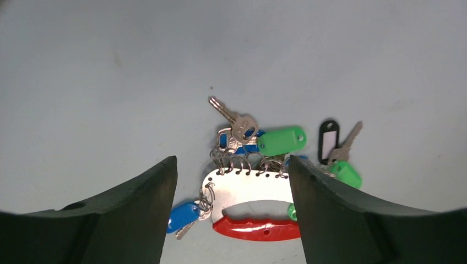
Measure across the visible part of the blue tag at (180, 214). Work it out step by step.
Physical size: about 2.2 cm
Opposite edges: (176, 206), (185, 225)
Size in the image = sqrt((185 - 176)^2 + (225 - 206)^2) = 21 px
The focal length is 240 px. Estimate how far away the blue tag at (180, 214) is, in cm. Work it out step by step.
Distance = focal length * physical size / size in the image = 240 * 2.2 / 21 = 25.1 cm
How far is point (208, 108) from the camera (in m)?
0.207
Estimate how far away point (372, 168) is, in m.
0.257
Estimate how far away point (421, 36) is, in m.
0.217
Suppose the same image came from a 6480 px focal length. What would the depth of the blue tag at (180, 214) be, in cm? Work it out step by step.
Distance = focal length * physical size / size in the image = 6480 * 2.2 / 21 = 678.9 cm
